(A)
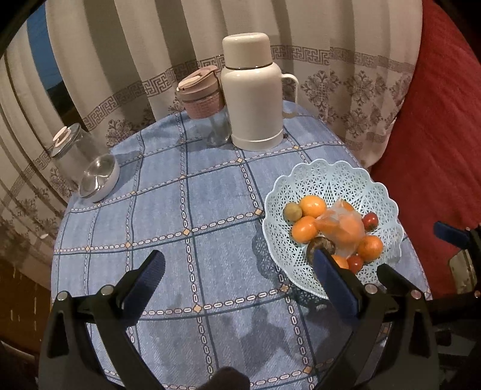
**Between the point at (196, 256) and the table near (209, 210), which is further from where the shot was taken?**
table near (209, 210)

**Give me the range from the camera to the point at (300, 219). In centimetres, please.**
25.8

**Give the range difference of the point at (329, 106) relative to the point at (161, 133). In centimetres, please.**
16.4

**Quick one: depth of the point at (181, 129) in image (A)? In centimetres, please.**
46.8

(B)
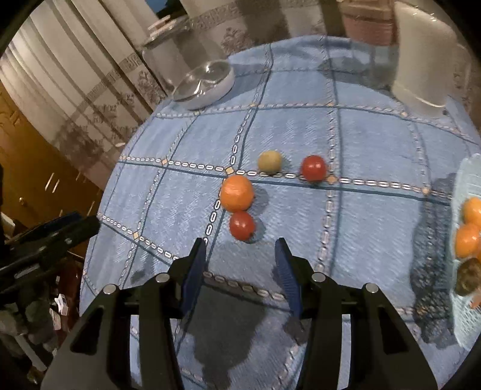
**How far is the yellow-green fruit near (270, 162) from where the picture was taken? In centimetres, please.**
20.1

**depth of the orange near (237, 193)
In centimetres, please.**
18.4

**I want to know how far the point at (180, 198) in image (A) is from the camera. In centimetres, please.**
34.4

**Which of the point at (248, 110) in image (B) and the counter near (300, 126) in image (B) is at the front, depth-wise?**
counter near (300, 126) in image (B)

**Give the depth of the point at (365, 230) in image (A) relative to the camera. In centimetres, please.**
23.3

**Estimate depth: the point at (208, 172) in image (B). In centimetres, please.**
25.2

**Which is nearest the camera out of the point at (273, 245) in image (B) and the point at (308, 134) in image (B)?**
point at (273, 245) in image (B)

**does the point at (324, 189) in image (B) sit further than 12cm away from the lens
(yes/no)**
yes

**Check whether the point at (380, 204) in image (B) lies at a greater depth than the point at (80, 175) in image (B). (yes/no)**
no

